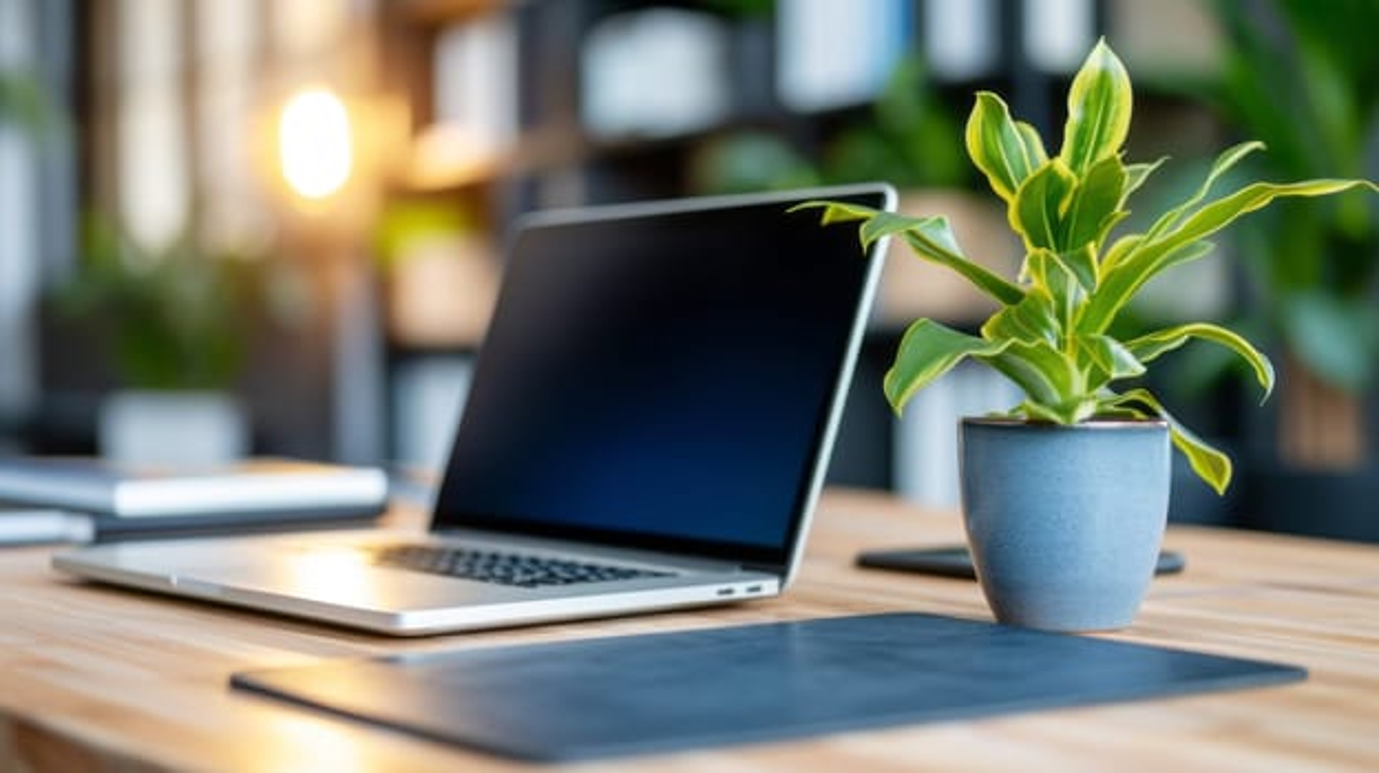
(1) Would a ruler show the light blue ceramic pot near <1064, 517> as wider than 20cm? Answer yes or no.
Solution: no
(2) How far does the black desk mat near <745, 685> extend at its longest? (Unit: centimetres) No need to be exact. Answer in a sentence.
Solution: In real life, the black desk mat near <745, 685> is about 32cm long.
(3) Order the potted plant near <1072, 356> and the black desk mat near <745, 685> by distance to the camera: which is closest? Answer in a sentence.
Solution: Depth-wise, of the potted plant near <1072, 356> and the black desk mat near <745, 685>, the nearer is the black desk mat.
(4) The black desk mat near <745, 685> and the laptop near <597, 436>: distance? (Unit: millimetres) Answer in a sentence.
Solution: The laptop near <597, 436> lies at a distance from the black desk mat near <745, 685> of about 365mm.
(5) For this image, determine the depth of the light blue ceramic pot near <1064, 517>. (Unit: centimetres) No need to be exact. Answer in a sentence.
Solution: Measured from the camera, the light blue ceramic pot near <1064, 517> is 102cm away.
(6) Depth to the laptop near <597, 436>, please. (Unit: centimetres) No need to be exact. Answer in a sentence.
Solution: The laptop near <597, 436> has a depth from the camera of 124cm.
